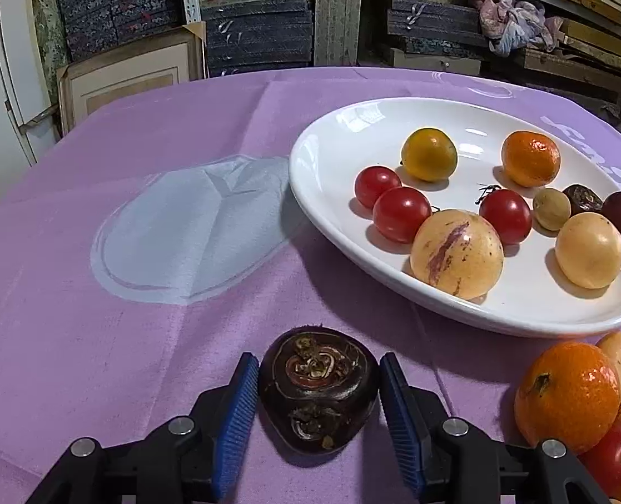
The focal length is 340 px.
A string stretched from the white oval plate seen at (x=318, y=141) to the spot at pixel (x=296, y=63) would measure 1109 mm.
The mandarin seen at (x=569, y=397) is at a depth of 83 mm.
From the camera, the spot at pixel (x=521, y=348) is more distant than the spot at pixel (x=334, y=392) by 32 mm.
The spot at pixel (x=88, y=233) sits 227 mm from the camera.
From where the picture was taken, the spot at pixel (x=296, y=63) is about 1142 mm away.
